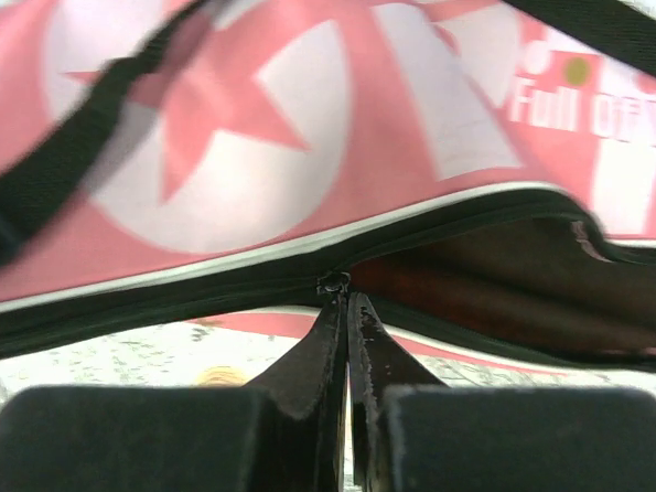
Relative to the camera, the pink racket bag at (212, 141) sits at a depth of 23.4 cm.
Seen from the camera, the point at (93, 24) lies at a depth of 25.3 cm.
The distance from the camera to the point at (539, 22) exceeds that to the point at (601, 485) by 22.8 cm.
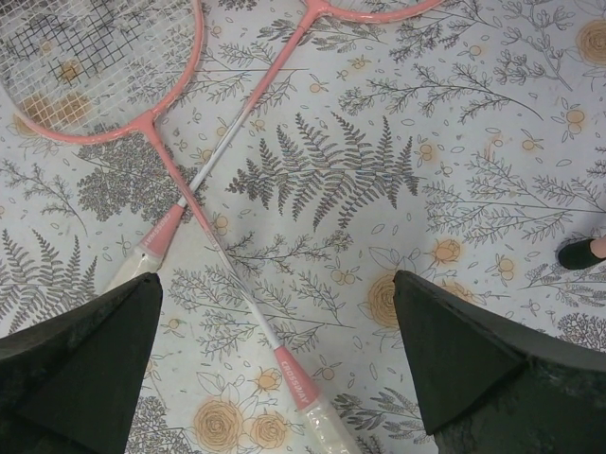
Relative to the camera, the rackets at (159, 234) sits at a depth of 32.8 cm.
Seen from the camera, the point at (387, 332) lies at a depth of 32.2 cm.
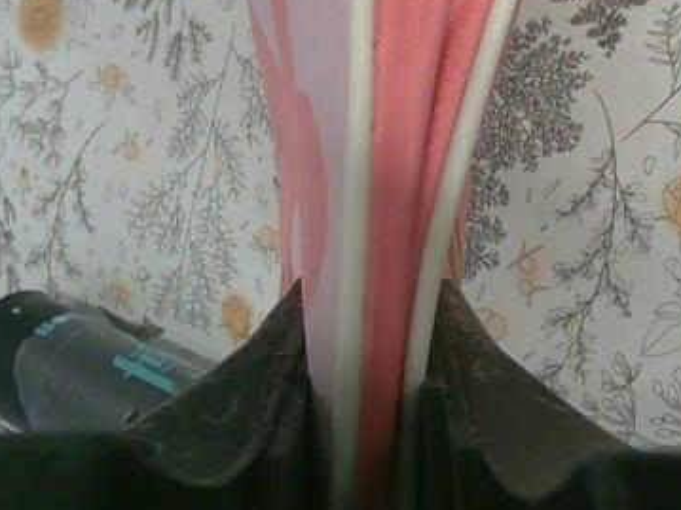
Relative to the camera, the black tube at (69, 359) sits at a depth of 40.0 cm.
Seen from the camera, the point at (492, 433) lies at a depth of 8.2 cm.
